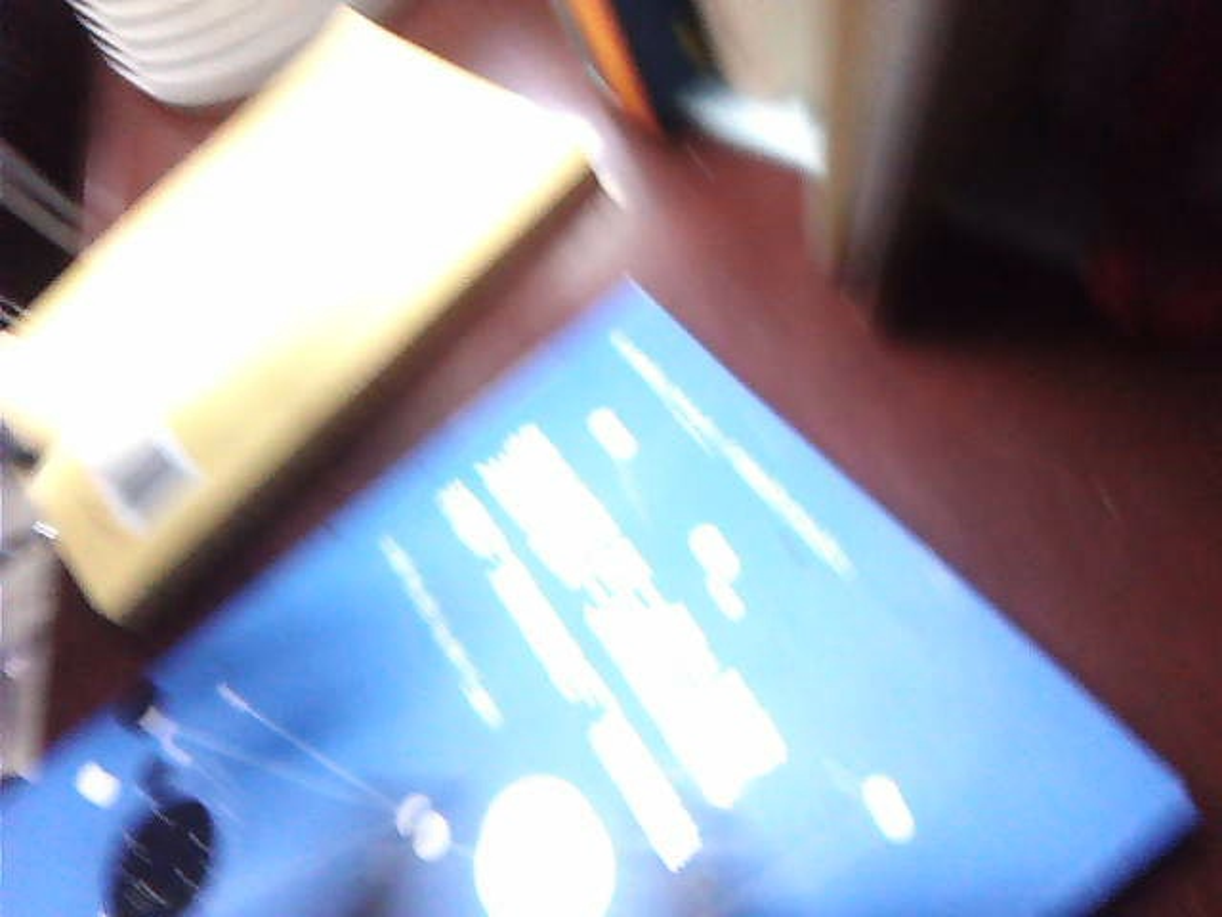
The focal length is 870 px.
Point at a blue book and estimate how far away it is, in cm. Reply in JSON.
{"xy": [608, 660], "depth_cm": 18.9}
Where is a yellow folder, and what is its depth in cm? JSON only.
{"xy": [287, 262], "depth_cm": 29.8}
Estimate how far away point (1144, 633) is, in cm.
17.5
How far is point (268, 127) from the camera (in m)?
0.339
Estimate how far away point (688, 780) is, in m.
0.173
